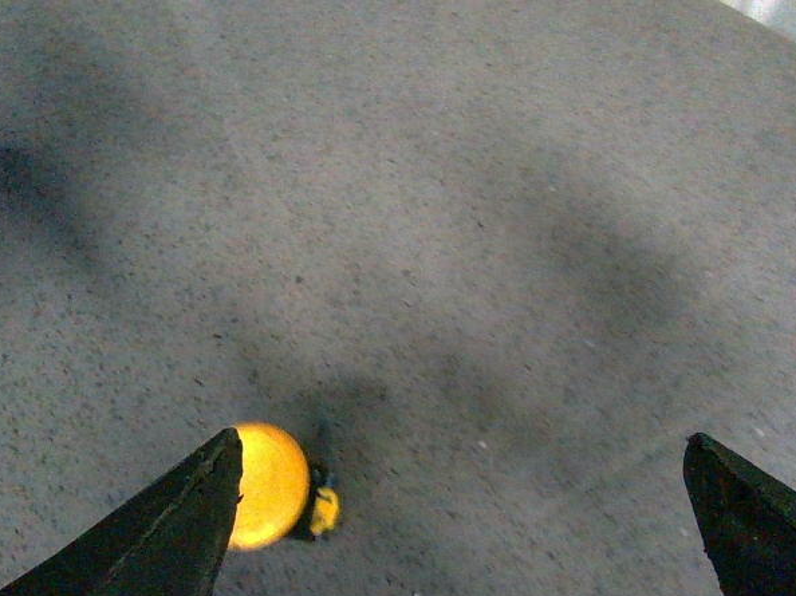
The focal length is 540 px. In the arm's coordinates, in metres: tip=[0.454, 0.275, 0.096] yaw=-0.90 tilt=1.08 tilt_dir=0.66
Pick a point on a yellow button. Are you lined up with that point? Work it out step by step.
Yellow button: pixel (275, 481)
Where the gripper would land if lowered straight down: (428, 564)
Offset right in the picture ≈ -0.051 m
Offset up in the picture ≈ 0.014 m
Picture right, in the arm's axes = (cos(yaw), sin(yaw)) = (cos(-0.90), sin(-0.90)) = (0.622, -0.783)
Picture up, in the arm's axes = (-sin(yaw), cos(yaw)) = (0.783, 0.622)
Move = offset right * picture right + offset up * picture up = -0.051 * (0.622, -0.783) + 0.014 * (0.783, 0.622) = (-0.021, 0.049) m
Goal = tip + move = (0.454, 0.275) + (-0.021, 0.049) = (0.433, 0.324) m
Distance to move = sqrt((-0.021)^2 + 0.049^2) = 0.053 m
Lined up (within 0.02 m)? 0.053 >= 0.02, so no
